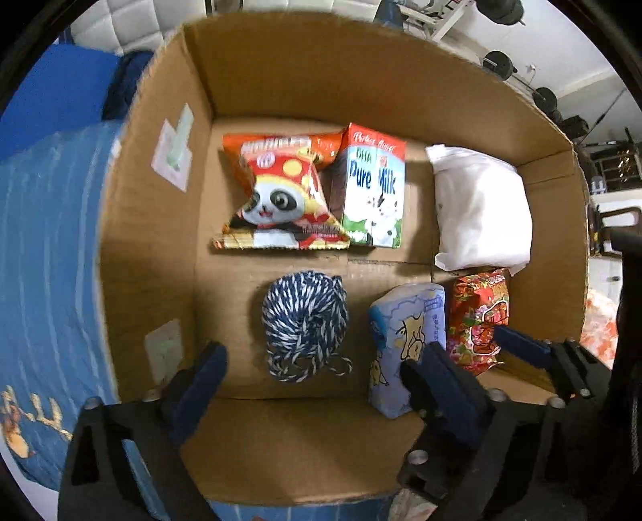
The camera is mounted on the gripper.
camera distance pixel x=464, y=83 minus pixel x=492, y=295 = -50 millimetres
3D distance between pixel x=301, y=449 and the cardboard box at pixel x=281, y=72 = 246 millimetres
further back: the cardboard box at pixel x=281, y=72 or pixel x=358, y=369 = pixel x=358, y=369
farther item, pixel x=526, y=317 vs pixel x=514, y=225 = pixel x=526, y=317
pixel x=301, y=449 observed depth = 115 millimetres
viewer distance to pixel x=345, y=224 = 163 millimetres
